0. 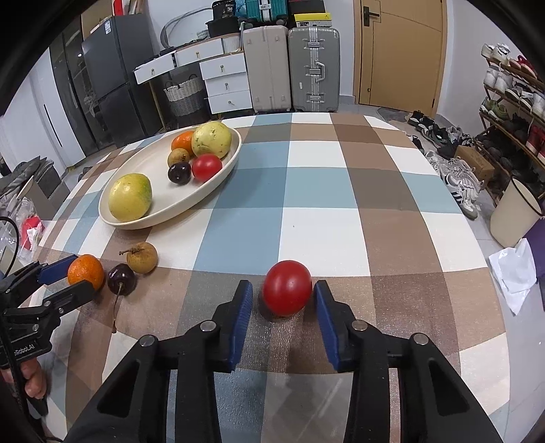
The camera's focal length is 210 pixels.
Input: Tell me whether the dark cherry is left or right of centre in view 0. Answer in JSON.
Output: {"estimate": "left"}
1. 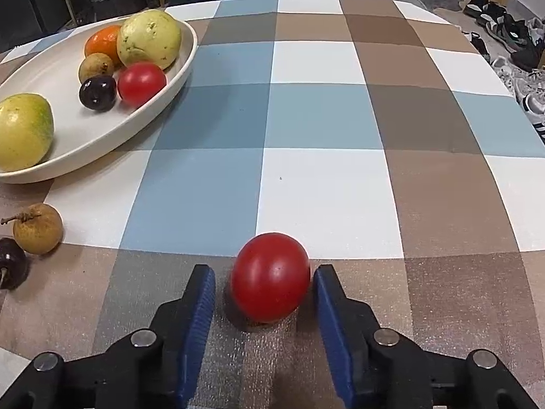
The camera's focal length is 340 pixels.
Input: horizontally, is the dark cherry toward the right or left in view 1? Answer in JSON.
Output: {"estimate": "left"}
